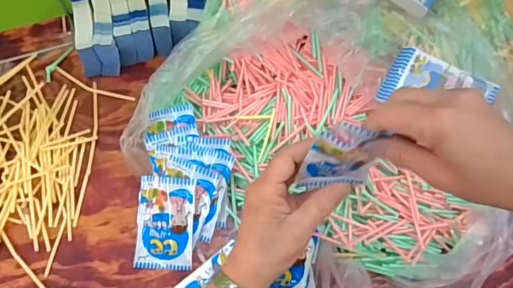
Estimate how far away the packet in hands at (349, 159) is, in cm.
35.9
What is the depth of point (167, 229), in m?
0.485
